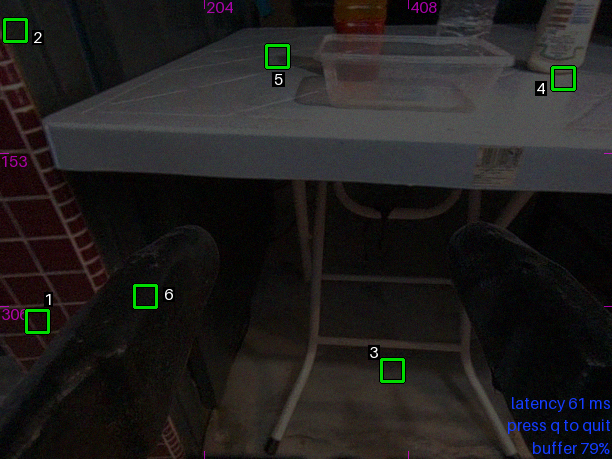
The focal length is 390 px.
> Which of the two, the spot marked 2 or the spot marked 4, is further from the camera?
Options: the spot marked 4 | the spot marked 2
the spot marked 4
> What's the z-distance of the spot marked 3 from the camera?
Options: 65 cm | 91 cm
91 cm
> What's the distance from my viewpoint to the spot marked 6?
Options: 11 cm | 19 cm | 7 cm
7 cm
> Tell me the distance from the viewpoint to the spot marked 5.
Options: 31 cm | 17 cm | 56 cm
56 cm
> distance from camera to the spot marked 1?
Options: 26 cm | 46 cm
46 cm
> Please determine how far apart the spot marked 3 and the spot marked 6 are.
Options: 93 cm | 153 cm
93 cm
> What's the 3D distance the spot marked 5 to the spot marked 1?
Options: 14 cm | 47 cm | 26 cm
47 cm
